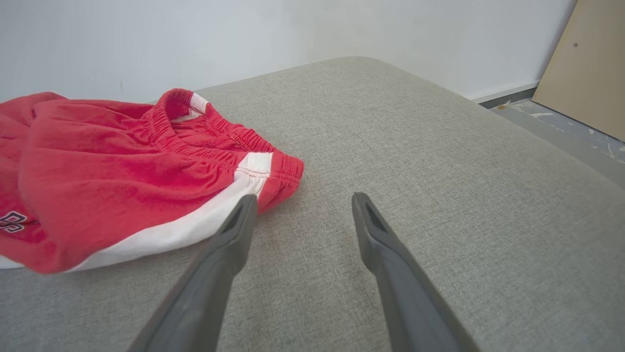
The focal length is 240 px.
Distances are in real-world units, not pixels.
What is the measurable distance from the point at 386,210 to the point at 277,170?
0.265 ft

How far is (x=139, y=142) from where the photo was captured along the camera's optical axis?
200 mm

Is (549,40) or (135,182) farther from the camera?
(549,40)

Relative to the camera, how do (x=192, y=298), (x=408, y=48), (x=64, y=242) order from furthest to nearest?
(x=408, y=48) → (x=64, y=242) → (x=192, y=298)

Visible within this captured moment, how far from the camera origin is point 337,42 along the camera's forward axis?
1.922 feet

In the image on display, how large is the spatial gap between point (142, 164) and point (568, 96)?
4.323 ft

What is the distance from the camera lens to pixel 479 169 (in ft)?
0.633

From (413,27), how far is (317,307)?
0.751 m

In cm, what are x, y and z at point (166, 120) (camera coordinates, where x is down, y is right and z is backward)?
(-6.9, -13.7, -21.5)

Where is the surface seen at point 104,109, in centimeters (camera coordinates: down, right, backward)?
(-7.8, -19.4, -21.1)

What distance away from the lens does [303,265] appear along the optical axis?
0.474ft

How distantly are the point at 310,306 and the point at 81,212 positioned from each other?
138mm

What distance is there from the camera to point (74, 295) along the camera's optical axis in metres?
0.137

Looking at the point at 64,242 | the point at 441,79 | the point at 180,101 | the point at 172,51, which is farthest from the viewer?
the point at 441,79

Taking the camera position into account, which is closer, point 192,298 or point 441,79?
point 192,298

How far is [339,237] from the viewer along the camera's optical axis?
0.511ft

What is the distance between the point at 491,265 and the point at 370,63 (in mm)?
382

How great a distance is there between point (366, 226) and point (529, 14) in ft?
3.496

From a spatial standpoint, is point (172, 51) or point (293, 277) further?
point (172, 51)

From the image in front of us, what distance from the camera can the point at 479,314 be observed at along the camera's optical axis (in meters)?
0.120

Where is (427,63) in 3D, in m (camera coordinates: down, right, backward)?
(-0.391, 0.337, -0.700)

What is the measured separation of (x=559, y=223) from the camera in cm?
15.4

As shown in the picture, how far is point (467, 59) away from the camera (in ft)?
2.419
